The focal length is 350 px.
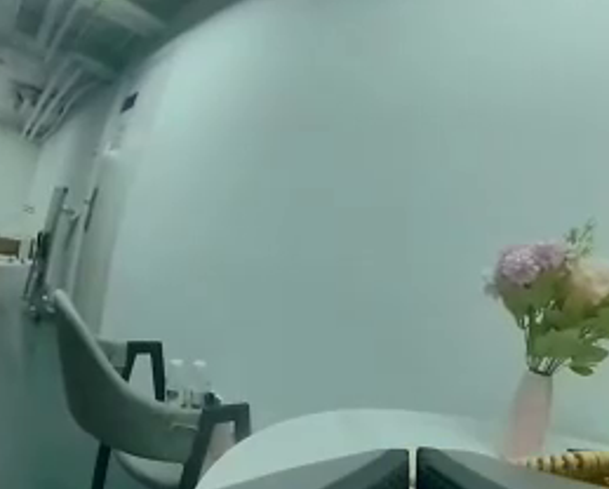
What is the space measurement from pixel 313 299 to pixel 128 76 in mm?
3097

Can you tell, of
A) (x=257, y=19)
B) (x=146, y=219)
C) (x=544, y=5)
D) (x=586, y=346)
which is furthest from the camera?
(x=146, y=219)

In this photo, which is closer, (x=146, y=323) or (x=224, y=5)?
(x=146, y=323)

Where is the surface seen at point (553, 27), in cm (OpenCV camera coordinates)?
(56.6, -56.2, 66.7)

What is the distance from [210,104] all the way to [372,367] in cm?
146.0

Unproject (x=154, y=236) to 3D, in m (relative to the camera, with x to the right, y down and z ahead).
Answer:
(-0.748, -0.046, 1.817)

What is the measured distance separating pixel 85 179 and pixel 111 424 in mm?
3070

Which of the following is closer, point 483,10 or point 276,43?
point 483,10

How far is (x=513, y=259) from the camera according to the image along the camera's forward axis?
374 millimetres

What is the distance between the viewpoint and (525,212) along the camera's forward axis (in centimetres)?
64.0

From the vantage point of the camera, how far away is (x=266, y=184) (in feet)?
4.107

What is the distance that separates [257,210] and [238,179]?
0.198m

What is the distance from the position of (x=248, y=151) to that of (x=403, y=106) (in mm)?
660

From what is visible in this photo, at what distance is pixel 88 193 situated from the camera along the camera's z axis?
3.005 metres

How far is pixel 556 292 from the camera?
1.194 feet

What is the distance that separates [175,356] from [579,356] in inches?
57.50

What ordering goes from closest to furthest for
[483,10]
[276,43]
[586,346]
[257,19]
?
[586,346] < [483,10] < [276,43] < [257,19]

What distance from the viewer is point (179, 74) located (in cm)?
215.4

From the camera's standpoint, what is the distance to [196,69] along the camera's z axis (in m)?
1.986

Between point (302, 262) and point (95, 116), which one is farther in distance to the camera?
point (95, 116)

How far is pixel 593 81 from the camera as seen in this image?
0.580 metres

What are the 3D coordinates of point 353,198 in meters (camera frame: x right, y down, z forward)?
(0.131, -0.127, 0.972)

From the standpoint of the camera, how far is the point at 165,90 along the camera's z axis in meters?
2.237
